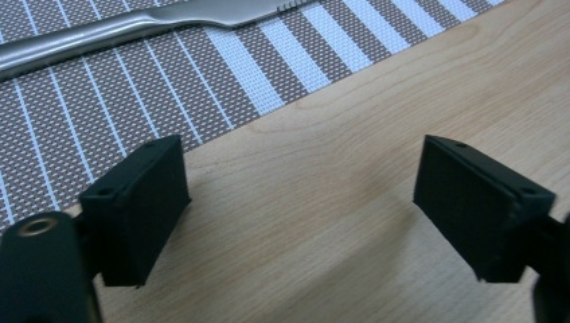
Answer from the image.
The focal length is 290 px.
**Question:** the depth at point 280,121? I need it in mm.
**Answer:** About 115 mm

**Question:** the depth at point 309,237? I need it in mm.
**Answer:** About 99 mm

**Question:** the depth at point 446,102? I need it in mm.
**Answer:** About 125 mm

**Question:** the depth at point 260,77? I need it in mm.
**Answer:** About 123 mm

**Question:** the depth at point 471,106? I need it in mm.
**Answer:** About 125 mm

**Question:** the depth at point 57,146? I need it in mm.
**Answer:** About 105 mm

